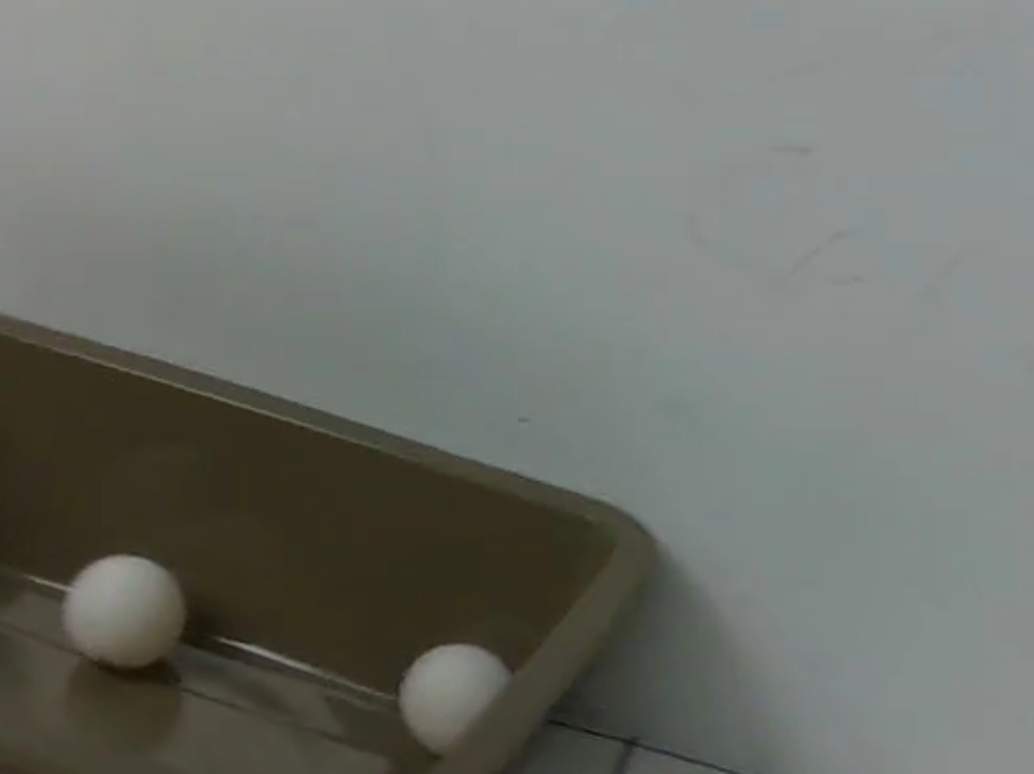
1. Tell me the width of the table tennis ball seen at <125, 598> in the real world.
0.042m
